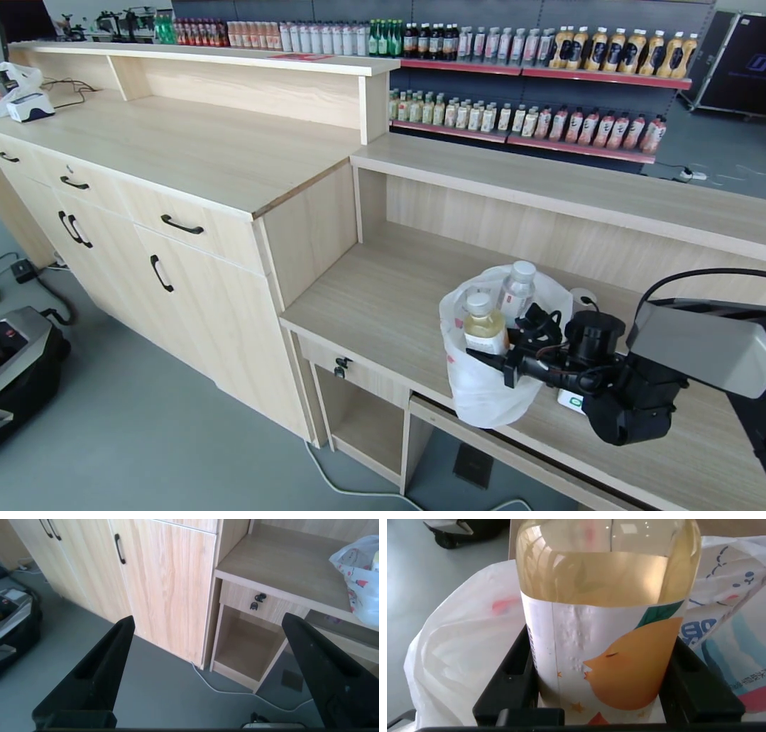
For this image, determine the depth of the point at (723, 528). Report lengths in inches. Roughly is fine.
11
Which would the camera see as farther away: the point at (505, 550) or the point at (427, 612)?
point at (505, 550)
